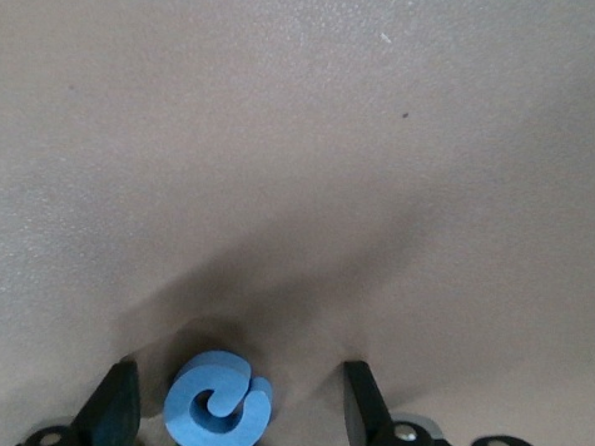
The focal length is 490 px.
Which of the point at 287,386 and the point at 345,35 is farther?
the point at 287,386

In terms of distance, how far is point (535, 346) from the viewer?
152 mm

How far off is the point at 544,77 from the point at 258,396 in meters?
0.122

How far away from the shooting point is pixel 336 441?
158 millimetres

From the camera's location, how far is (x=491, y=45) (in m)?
0.133

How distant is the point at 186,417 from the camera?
0.474 ft

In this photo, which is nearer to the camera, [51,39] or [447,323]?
[51,39]

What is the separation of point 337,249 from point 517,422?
8.1 cm

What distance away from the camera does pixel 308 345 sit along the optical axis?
15.1 centimetres

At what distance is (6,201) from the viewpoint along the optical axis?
0.139 meters

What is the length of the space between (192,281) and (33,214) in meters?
0.051

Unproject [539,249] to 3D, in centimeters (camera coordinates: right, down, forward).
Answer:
(7.1, 0.8, 14.6)

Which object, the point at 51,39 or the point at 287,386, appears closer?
the point at 51,39

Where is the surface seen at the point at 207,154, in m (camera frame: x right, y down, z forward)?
(-0.026, -0.020, 0.137)

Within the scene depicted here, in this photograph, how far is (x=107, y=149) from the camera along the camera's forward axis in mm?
136

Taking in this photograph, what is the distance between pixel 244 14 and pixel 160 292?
3.32 inches

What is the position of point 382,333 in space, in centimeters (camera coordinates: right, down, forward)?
(2.6, 3.4, 15.0)

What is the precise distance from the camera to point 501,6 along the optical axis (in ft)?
0.430

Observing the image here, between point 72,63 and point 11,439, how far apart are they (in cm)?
12.3

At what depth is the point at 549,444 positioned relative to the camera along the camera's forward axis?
0.160m

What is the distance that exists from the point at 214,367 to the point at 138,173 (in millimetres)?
61
